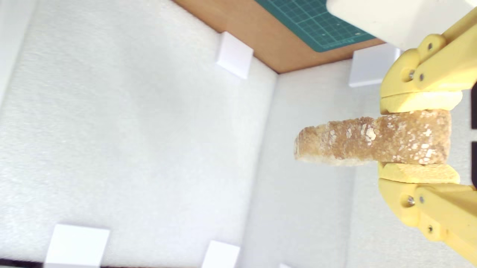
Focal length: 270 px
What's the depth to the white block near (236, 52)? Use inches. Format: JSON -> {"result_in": 21.7}
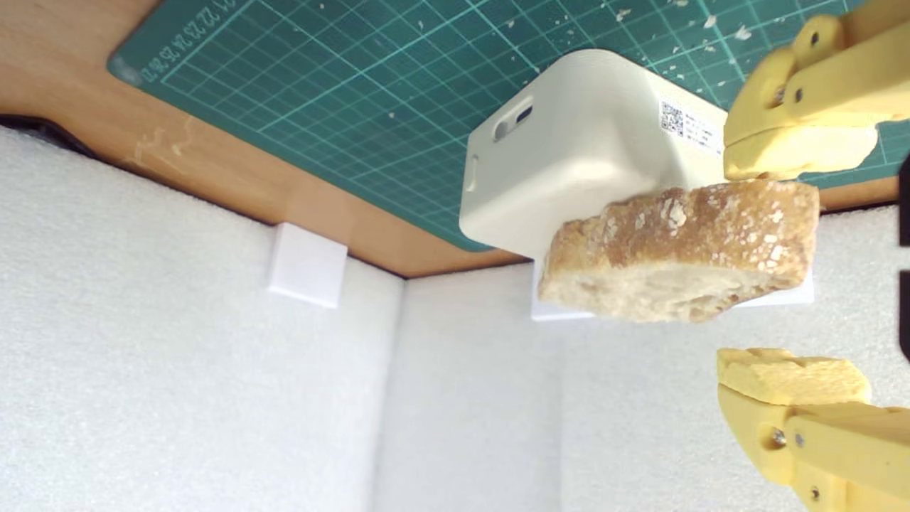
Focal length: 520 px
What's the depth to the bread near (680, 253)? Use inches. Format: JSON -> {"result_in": 8.0}
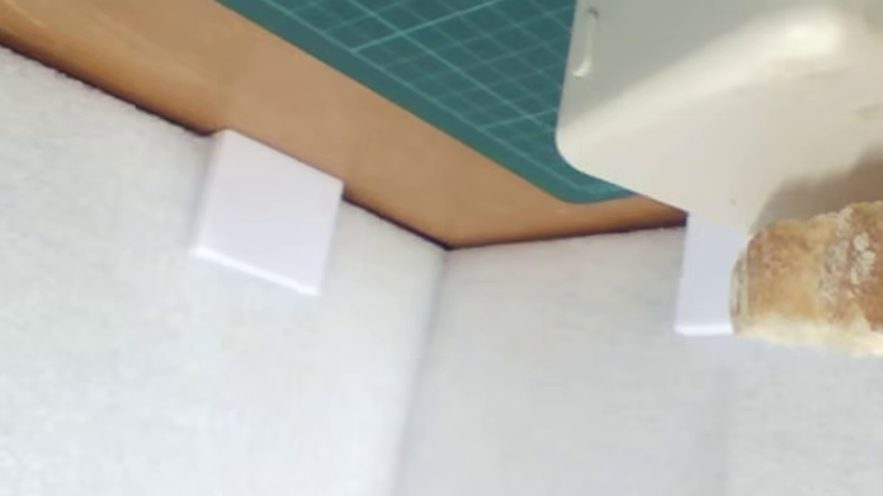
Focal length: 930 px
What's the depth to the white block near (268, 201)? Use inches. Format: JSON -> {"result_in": 19.6}
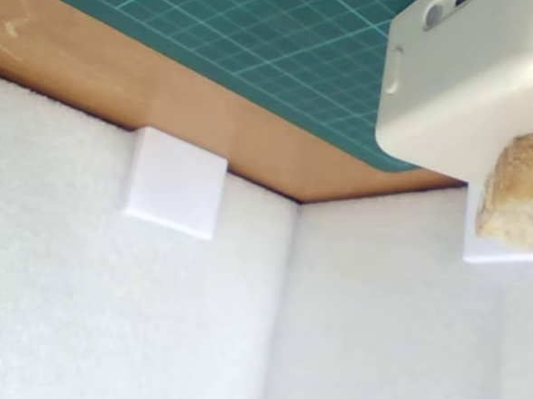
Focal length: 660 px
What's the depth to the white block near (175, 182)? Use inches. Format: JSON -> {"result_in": 20.0}
